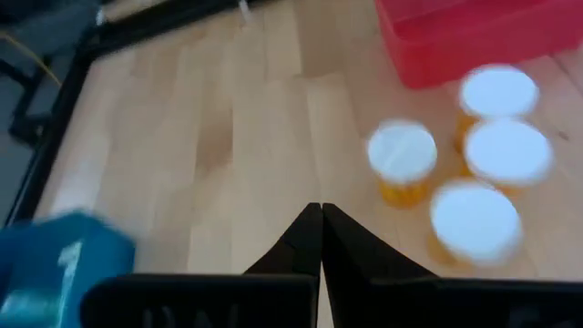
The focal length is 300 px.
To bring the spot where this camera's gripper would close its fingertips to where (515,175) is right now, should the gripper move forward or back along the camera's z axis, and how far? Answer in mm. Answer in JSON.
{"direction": "forward", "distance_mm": 68}

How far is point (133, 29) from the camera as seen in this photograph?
0.547m

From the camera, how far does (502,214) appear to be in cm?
16.8

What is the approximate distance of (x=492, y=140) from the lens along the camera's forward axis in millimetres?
191

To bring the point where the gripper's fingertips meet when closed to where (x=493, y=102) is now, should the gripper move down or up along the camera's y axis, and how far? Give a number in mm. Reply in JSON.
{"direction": "up", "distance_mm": 64}

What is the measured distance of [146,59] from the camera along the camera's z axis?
50.6 cm

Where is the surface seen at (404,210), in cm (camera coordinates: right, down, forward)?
(9.5, 3.8, 25.2)

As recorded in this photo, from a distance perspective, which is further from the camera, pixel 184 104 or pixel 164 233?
pixel 184 104

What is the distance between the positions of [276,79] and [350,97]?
106mm

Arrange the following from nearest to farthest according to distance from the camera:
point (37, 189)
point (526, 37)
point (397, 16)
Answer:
point (526, 37) → point (397, 16) → point (37, 189)

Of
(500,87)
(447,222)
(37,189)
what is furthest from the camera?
(37,189)

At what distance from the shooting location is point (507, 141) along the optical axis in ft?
0.614

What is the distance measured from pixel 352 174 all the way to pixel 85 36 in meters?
0.629

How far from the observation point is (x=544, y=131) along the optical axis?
0.822 ft

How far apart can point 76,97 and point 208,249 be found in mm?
416

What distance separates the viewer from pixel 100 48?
55.6 cm

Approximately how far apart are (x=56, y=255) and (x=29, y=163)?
0.699ft

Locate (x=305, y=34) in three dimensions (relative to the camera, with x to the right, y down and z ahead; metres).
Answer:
(0.016, -0.186, 0.413)

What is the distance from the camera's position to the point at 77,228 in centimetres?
28.1

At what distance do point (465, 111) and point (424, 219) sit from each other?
91 mm

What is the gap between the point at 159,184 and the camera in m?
0.350

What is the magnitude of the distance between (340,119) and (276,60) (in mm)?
145

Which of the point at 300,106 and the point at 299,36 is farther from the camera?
the point at 299,36

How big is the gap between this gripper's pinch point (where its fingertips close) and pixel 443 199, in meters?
0.110

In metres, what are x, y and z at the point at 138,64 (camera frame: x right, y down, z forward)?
(-0.271, -0.178, 0.507)

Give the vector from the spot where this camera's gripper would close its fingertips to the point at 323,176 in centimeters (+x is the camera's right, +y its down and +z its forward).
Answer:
(1.9, -1.0, 18.2)

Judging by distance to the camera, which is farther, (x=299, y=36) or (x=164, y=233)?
(x=299, y=36)
